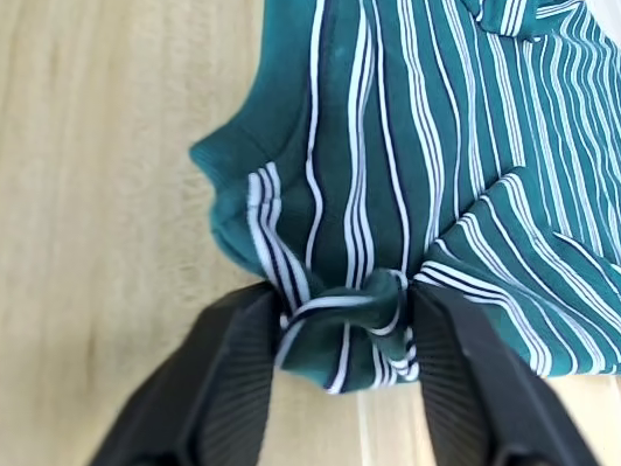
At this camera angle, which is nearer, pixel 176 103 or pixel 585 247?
pixel 176 103

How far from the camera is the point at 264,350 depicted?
0.076 m

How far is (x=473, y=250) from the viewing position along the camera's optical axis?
145mm

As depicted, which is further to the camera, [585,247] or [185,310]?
[585,247]

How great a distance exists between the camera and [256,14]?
143 mm

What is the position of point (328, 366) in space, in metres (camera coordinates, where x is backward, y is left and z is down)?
(-0.097, -0.005, 0.038)

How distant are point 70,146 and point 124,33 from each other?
0.044m

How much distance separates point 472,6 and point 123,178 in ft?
0.711

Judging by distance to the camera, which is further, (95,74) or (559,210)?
(559,210)

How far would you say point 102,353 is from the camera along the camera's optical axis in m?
0.091

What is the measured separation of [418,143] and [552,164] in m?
0.096

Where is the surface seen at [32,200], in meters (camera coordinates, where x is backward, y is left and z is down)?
(-0.095, 0.074, -0.008)

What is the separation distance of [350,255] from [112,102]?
0.088 m

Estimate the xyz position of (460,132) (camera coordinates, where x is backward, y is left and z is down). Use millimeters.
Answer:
(-168, -69, -46)

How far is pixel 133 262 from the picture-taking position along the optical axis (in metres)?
0.100

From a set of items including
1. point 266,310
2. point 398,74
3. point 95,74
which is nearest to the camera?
point 266,310

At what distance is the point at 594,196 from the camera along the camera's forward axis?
20.5 cm

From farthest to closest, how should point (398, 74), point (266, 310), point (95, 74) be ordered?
point (398, 74) → point (95, 74) → point (266, 310)

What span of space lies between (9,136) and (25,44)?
0.095 ft

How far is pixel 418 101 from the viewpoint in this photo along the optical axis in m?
0.161

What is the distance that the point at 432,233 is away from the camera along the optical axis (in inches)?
5.52

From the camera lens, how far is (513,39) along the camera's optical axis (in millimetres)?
232
